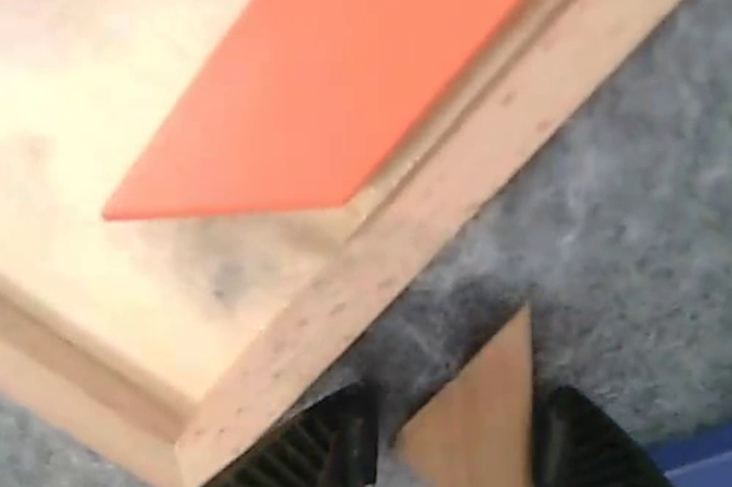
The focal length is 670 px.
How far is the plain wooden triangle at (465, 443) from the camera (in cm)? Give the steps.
Real size ~ 2.4 cm
Opposite edges: (396, 445), (531, 442)
Size in the image = sqrt((531 - 396)**2 + (445 - 442)**2) = 135 px
Distance from the camera = focal length * real size / size in the image = 670 * 2.4 / 135 = 11.9 cm
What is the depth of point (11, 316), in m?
0.108
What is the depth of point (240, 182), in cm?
9.3
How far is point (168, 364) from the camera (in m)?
0.114
